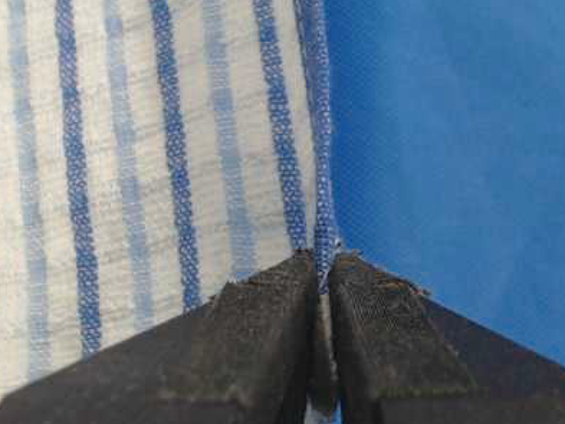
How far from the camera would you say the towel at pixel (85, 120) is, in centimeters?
21.9 cm
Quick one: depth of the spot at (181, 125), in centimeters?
21.6 cm
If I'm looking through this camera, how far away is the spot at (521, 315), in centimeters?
22.1 cm
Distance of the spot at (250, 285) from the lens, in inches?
5.4 in
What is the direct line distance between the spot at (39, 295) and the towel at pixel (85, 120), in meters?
0.043 m
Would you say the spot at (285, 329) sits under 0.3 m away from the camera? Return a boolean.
true
